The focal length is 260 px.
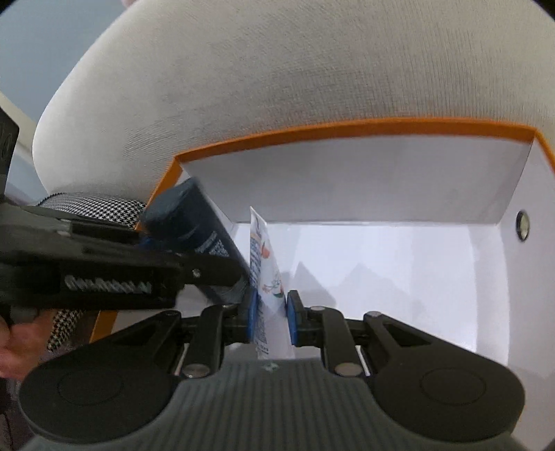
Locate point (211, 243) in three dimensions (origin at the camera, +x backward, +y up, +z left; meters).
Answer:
(-0.160, -0.002, 0.042)

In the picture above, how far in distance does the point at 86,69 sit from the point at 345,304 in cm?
40.2

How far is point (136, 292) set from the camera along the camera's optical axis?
0.312 ft

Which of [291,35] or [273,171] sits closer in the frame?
[291,35]

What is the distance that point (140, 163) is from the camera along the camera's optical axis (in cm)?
28.5

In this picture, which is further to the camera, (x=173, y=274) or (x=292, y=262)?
(x=292, y=262)

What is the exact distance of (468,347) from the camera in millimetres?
157

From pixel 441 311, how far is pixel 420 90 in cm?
16.9

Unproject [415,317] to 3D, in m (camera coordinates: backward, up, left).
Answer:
(-0.188, -0.062, -0.110)

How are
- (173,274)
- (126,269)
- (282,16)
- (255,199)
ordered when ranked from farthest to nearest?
(255,199)
(282,16)
(173,274)
(126,269)

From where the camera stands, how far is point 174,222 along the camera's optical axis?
141 mm

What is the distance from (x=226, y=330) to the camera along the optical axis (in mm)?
90

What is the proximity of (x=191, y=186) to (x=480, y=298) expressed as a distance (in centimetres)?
23.1

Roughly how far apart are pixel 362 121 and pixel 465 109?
83 millimetres

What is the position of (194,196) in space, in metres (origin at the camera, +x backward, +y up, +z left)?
(-0.149, 0.027, 0.050)

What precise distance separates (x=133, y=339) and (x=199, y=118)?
208 mm

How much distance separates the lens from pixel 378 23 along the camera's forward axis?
0.122 m

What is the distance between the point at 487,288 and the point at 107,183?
1.587 feet

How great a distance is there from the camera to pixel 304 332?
93mm

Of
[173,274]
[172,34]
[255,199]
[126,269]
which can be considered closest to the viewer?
[126,269]

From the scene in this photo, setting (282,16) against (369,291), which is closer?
(282,16)

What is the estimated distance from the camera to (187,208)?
0.144m

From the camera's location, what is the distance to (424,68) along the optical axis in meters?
0.133
